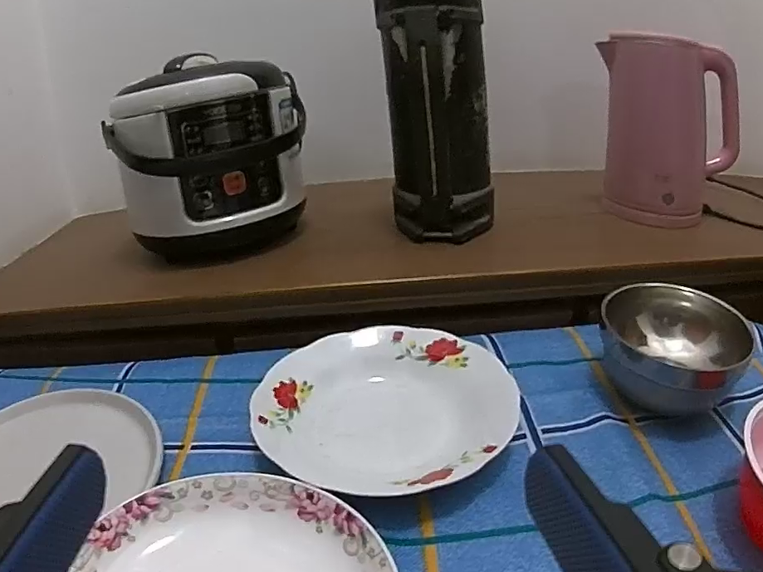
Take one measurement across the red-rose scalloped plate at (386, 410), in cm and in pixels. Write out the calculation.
Real size ≈ 17.6 cm
Edges: (249, 411), (521, 411)
Size in the image = 521 - 249 = 272 px
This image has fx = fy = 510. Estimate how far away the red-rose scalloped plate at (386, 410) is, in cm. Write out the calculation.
Depth = focal length * real size / size in the image = 510 * 17.6 / 272 = 33.0 cm
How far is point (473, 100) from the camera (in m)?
0.461
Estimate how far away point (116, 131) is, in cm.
48.7
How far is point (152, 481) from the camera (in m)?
0.298
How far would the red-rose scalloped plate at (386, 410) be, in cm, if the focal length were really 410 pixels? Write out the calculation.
Depth = focal length * real size / size in the image = 410 * 17.6 / 272 = 26.5 cm
